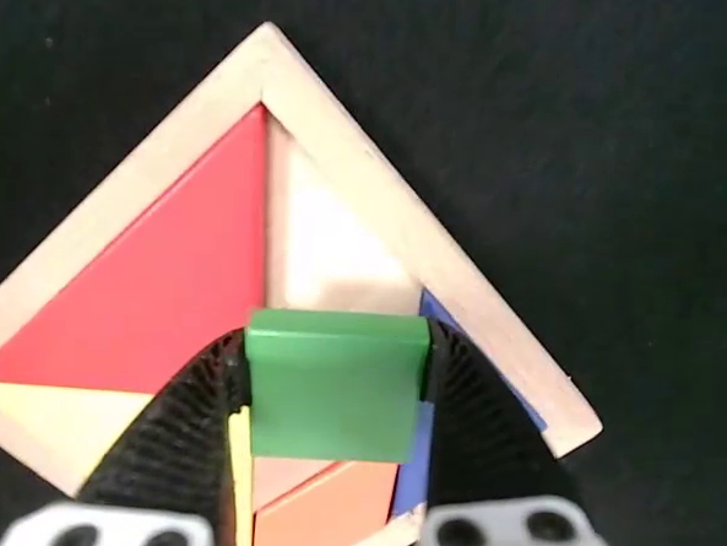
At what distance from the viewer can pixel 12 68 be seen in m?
0.114

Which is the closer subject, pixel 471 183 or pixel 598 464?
pixel 471 183

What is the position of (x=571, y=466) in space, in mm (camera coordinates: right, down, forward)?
(58, 54, 157)

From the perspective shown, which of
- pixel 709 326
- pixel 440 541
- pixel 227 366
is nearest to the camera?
pixel 440 541

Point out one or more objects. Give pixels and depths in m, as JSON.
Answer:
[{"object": "tray", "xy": [336, 119], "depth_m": 0.114}]

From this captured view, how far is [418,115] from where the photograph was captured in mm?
119

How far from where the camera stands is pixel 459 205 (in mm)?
127

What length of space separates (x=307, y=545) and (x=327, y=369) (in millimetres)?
71

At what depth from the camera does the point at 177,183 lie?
12.0 cm

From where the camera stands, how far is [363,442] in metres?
0.130

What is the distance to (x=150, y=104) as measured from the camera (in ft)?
0.384

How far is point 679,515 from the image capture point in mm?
165

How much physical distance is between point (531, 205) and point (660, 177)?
28mm

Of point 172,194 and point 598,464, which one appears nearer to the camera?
point 172,194

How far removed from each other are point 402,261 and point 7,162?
0.296ft

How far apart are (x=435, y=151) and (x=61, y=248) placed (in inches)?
3.45

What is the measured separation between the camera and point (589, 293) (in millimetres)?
136

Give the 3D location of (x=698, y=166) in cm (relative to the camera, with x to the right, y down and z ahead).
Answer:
(7.4, -2.3, 12.4)
